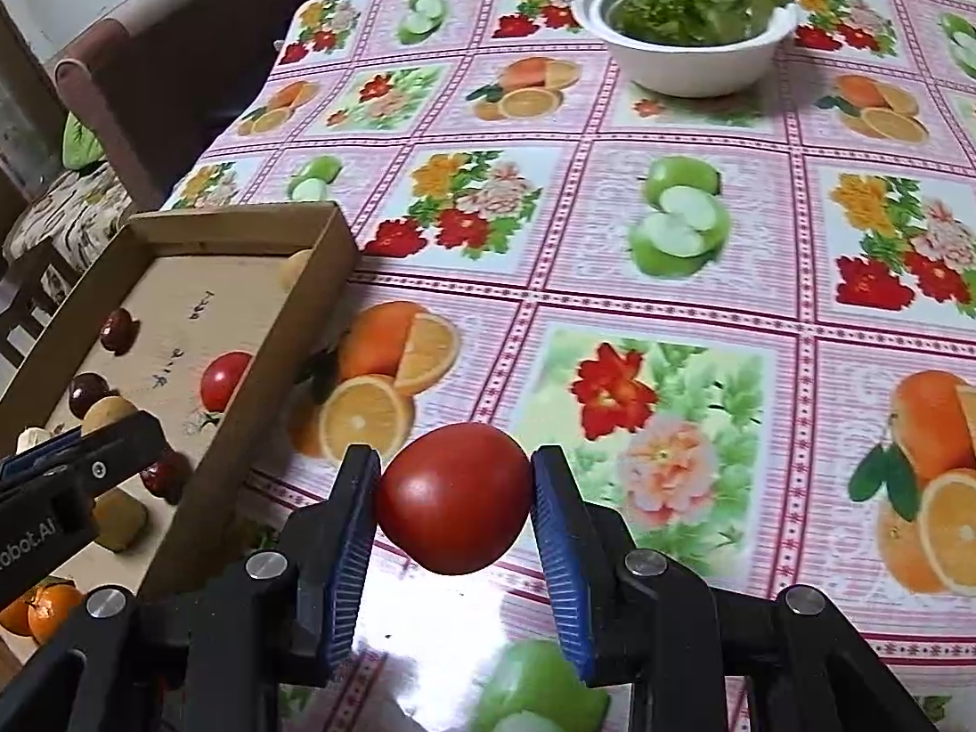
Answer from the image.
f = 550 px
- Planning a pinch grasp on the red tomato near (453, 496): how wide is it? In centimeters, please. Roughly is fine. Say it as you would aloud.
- three centimetres
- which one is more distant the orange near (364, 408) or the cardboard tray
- the cardboard tray
